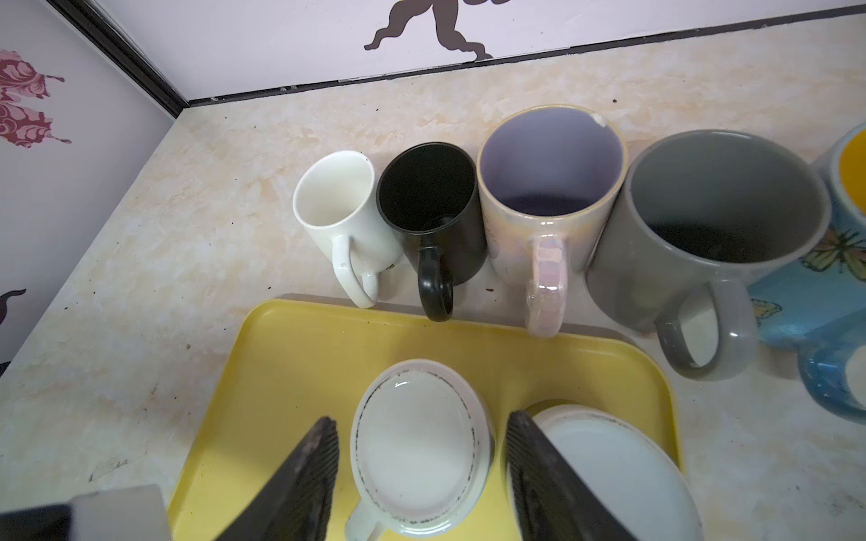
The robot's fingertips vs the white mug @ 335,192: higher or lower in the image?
lower
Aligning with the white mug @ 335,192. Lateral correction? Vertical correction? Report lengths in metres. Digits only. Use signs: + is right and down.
[-0.081, -0.005]
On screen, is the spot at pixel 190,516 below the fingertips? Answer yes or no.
yes
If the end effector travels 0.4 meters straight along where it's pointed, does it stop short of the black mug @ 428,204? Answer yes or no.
no
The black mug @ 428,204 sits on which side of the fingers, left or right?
right
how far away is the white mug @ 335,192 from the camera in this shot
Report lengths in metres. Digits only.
0.301
